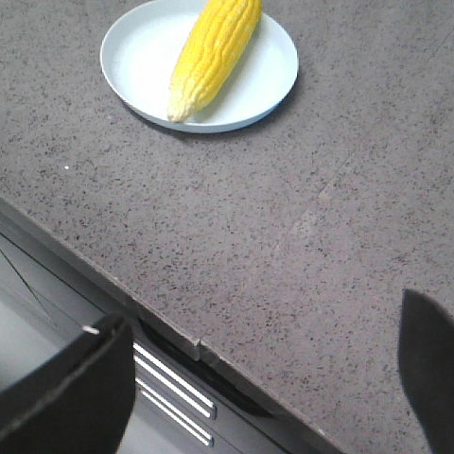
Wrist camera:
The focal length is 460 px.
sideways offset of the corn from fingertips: 4.0 centimetres to the left.
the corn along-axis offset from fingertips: 35.3 centimetres.
